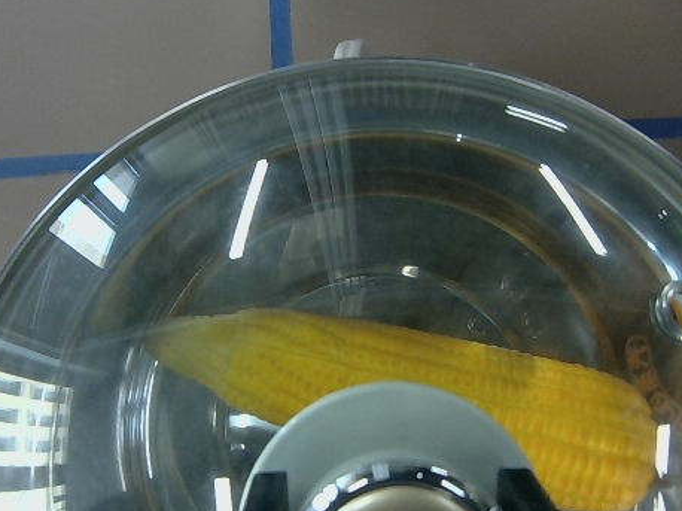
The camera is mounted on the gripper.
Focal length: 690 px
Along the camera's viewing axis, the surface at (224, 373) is 9.6 in out.
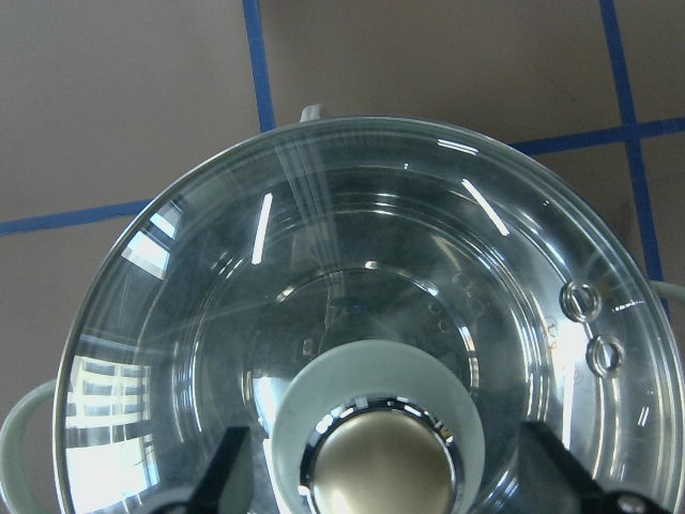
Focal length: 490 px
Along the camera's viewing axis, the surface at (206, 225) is 8.3 in out.
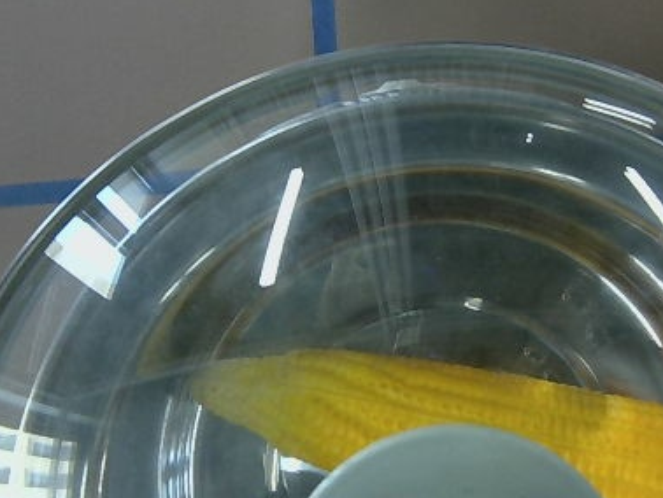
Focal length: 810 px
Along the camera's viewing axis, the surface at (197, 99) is 14.4 in out.
